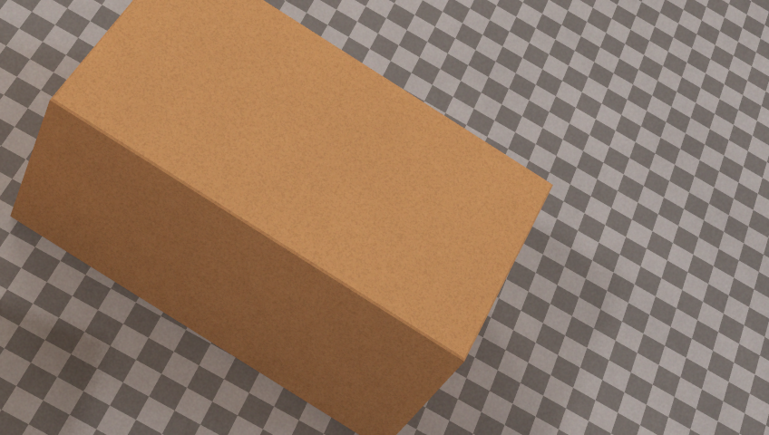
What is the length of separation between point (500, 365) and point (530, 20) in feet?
0.699

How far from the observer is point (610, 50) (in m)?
0.859

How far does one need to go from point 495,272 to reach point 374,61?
0.191m

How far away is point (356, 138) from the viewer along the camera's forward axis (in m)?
0.648

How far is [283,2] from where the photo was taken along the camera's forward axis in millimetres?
792

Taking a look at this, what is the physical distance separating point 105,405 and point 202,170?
110mm

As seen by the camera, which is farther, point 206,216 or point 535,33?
point 535,33

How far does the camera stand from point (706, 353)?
776mm

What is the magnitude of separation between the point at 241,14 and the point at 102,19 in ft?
0.373

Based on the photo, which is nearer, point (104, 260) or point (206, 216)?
point (206, 216)

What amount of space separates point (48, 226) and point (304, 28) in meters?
0.136

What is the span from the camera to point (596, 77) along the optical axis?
845 millimetres

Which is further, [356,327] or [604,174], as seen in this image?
[604,174]

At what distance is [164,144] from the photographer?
612 mm

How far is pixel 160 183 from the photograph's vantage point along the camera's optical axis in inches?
24.12

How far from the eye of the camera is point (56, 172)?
2.090 ft

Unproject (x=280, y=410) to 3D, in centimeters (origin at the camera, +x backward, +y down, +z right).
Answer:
(-67.5, 8.2, -4.4)

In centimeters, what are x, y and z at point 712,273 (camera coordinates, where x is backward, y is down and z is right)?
(-80.4, 2.8, 16.6)

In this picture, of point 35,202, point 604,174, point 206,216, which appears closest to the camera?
point 206,216

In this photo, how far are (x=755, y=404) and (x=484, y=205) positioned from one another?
0.672 ft

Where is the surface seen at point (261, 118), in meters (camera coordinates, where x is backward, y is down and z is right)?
(-0.636, -0.040, -0.049)

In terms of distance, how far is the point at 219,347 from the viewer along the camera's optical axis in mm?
679

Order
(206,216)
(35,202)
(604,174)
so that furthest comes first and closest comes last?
1. (604,174)
2. (35,202)
3. (206,216)
